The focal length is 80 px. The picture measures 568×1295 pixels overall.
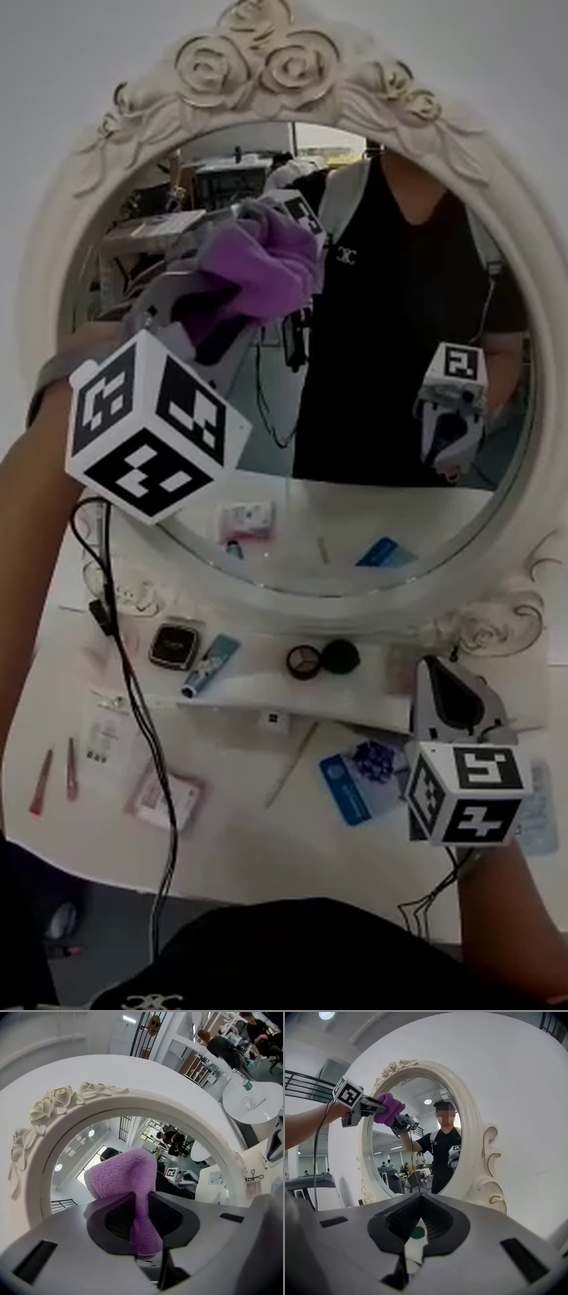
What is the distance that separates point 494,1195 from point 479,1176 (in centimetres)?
7.1

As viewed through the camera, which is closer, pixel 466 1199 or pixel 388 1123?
pixel 466 1199

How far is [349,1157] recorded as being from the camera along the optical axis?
1.385 feet

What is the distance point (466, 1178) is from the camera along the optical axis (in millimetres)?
191

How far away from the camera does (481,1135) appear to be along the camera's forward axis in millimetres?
175

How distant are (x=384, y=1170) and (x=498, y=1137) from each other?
3.868ft

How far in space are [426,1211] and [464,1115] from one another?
21.3cm

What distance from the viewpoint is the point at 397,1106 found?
0.298 meters

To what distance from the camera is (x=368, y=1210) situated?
55 millimetres

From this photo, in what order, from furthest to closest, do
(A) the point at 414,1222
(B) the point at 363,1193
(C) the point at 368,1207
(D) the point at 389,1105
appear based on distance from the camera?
(B) the point at 363,1193 > (D) the point at 389,1105 > (A) the point at 414,1222 > (C) the point at 368,1207

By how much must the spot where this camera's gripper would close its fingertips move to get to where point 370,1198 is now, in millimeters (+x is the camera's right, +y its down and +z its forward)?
(-270, 184, 245)

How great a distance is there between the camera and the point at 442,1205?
0.073 m

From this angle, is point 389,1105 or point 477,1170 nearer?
point 477,1170

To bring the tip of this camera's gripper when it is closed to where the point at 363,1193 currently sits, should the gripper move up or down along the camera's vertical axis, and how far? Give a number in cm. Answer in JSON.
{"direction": "down", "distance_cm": 17.3}

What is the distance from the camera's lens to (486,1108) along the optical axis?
17.1cm

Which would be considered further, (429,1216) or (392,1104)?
(392,1104)

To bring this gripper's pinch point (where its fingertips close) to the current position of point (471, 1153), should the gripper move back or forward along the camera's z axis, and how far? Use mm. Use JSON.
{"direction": "forward", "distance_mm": 79}

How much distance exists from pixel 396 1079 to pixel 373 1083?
15.9cm

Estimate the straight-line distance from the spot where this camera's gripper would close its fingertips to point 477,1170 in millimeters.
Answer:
157

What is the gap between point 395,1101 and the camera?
288 mm

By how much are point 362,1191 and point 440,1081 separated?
2.075ft

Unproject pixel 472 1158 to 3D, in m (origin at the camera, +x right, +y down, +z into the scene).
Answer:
(0.107, 0.012, 0.185)

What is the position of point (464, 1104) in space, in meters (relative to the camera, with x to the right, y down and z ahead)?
(0.098, -0.125, 0.186)

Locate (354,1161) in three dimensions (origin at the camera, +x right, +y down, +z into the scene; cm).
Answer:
(-42.9, 4.6, 39.8)

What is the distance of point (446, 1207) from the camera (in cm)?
6.9

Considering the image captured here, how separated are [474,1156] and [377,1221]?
206mm

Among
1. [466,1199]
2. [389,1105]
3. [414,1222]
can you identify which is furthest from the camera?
[389,1105]
